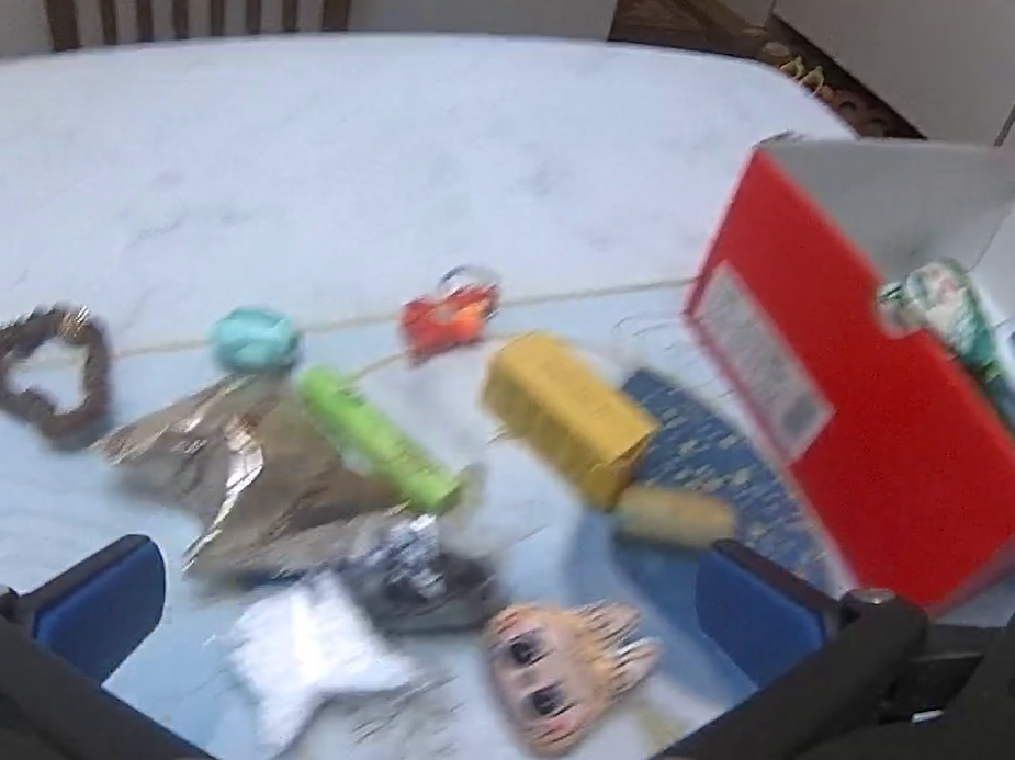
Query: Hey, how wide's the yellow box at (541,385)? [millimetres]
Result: approx. 41 millimetres
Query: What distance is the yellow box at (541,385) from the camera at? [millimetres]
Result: approx. 332 millimetres
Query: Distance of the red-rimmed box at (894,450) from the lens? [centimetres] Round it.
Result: approx. 29 centimetres
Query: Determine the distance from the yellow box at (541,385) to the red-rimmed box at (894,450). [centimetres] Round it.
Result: approx. 15 centimetres
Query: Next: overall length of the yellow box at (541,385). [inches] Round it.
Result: approx. 3 inches
